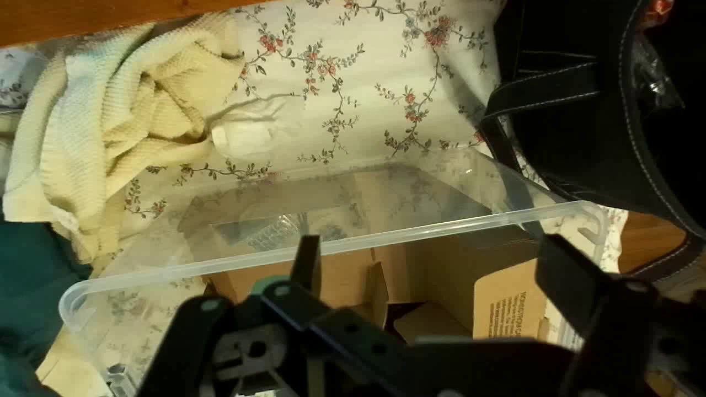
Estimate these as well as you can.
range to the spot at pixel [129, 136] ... 44 cm.
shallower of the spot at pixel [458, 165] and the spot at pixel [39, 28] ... The spot at pixel [39, 28].
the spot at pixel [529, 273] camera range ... 50 cm.
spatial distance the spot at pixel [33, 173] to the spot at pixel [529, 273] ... 58 cm.
